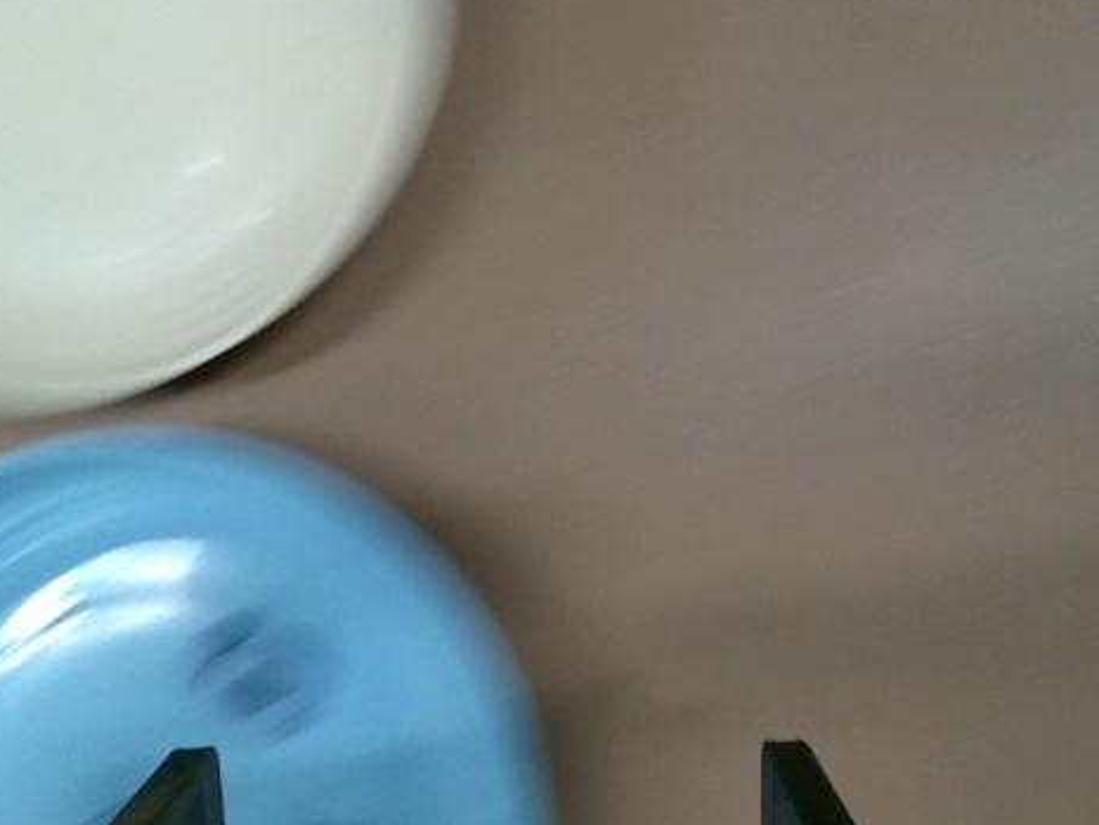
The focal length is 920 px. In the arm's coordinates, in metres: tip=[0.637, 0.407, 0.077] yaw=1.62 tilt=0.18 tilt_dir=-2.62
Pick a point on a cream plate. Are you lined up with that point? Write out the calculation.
Cream plate: pixel (100, 114)
Where the gripper would land: (539, 658)
Gap right in the picture ≈ -0.121 m
Gap up in the picture ≈ 0.151 m
Picture right, in the arm's axes = (cos(yaw), sin(yaw)) = (cos(1.62), sin(1.62)) = (-0.049, 0.999)
Picture up, in the arm's axes = (-sin(yaw), cos(yaw)) = (-0.999, -0.049)
Move = gap right × picture right + gap up × picture up = -0.121 × (-0.049, 0.999) + 0.151 × (-0.999, -0.049) = (-0.145, -0.128) m
Target = tip + move = (0.637, 0.407) + (-0.145, -0.128) = (0.492, 0.279) m
Distance to move = √((-0.145)² + (-0.128)²) = 0.193 m
Lined up (within 0.02 m)? 0.193 ≥ 0.02, so no
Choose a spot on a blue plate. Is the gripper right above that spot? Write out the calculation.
Blue plate: pixel (8, 561)
Where the gripper would land: (539, 658)
Gap right in the picture ≈ -0.145 m
Gap up in the picture ≈ 0.027 m
Picture right, in the arm's axes = (cos(yaw), sin(yaw)) = (cos(1.62), sin(1.62)) = (-0.049, 0.999)
Picture up, in the arm's axes = (-sin(yaw), cos(yaw)) = (-0.999, -0.049)
Move = gap right × picture right + gap up × picture up = -0.145 × (-0.049, 0.999) + 0.027 × (-0.999, -0.049) = (-0.020, -0.146) m
Target = tip + move = (0.637, 0.407) + (-0.020, -0.146) = (0.617, 0.261) m
Distance to move = √((-0.020)² + (-0.146)²) = 0.147 m
Lined up (within 0.02 m)? 0.147 ≥ 0.02, so no
